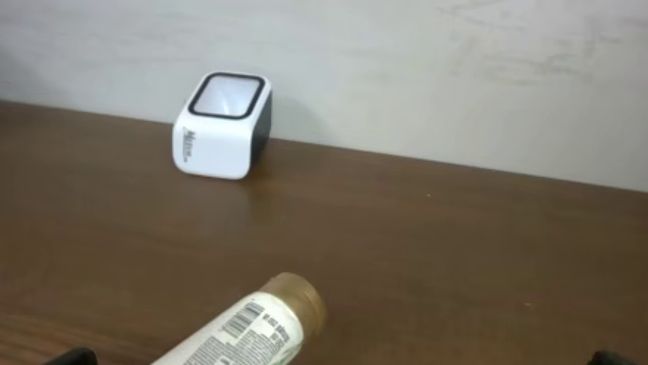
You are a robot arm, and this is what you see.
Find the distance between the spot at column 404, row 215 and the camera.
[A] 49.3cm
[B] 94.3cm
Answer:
A
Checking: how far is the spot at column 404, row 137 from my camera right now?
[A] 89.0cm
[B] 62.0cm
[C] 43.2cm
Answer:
B
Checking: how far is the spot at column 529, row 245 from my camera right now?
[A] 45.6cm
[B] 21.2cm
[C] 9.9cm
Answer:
A
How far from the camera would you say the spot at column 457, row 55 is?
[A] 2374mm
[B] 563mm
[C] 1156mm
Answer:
B
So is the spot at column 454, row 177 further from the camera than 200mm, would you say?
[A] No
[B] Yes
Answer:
B
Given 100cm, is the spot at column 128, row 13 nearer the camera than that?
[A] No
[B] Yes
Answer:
B
